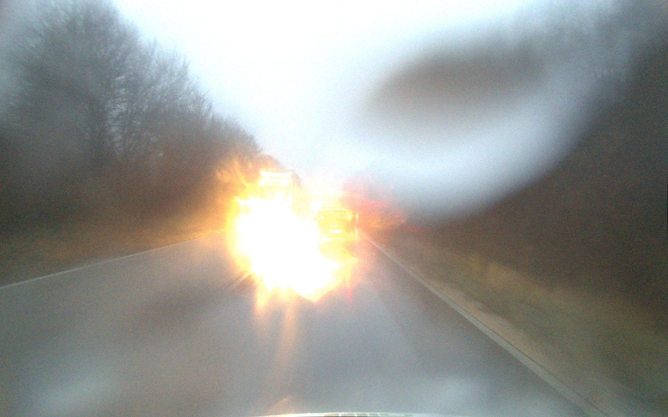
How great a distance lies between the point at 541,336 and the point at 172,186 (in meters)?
32.3

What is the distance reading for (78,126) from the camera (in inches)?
887

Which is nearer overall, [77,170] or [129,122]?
[77,170]

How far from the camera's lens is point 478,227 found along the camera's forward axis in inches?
1064

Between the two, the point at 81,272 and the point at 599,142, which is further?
the point at 599,142

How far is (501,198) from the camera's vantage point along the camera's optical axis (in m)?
23.0

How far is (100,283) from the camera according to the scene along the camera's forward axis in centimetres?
1068

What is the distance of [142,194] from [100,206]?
650 cm

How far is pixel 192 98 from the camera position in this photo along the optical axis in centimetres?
3625

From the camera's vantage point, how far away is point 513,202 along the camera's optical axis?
22840 mm

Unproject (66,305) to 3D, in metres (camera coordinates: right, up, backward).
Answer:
(-4.03, -1.42, -8.28)

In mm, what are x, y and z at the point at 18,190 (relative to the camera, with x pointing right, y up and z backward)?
(-10453, 455, -18323)

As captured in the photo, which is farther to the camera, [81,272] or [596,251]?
[596,251]

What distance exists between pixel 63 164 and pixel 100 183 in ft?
8.83

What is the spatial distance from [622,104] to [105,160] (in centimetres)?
2158

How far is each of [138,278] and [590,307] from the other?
8.56 m

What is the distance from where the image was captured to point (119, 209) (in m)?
26.2

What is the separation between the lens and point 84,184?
21.5 m

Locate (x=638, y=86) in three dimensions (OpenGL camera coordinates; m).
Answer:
(7.15, 2.71, -13.45)

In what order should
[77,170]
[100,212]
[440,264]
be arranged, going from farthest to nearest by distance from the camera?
1. [100,212]
2. [77,170]
3. [440,264]

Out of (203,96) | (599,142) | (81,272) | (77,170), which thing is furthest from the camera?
(203,96)

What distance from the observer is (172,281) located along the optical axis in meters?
11.0

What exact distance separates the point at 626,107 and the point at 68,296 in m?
17.2
